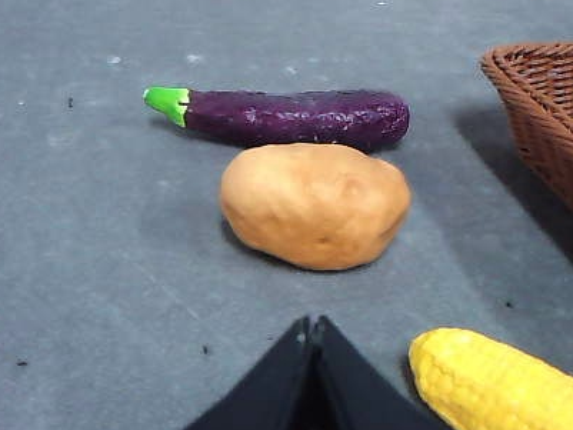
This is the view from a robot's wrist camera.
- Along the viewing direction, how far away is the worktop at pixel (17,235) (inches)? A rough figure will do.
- 13 inches
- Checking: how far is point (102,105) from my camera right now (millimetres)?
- 471 millimetres
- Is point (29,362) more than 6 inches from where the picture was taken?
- yes
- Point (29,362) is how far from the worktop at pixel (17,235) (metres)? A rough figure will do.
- 0.09 metres
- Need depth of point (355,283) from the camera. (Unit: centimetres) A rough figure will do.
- 32 centimetres
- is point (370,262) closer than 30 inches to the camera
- yes
